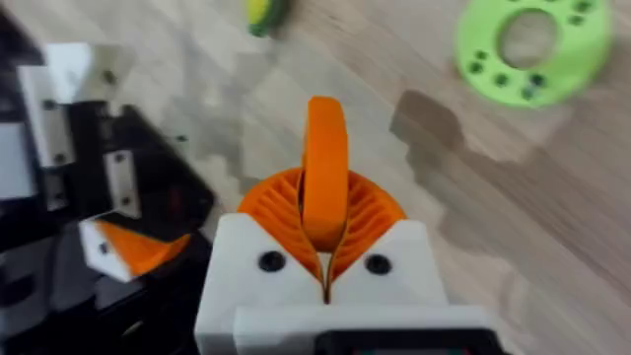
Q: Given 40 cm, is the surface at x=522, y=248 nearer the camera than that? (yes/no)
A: yes
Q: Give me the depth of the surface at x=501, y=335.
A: about 30.5 cm
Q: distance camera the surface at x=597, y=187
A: about 25.3 cm
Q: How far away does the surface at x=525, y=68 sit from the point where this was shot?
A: about 26.1 cm
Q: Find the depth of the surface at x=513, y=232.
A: about 28.7 cm
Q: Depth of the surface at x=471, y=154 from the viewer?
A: about 29.3 cm
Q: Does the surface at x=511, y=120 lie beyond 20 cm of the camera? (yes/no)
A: yes
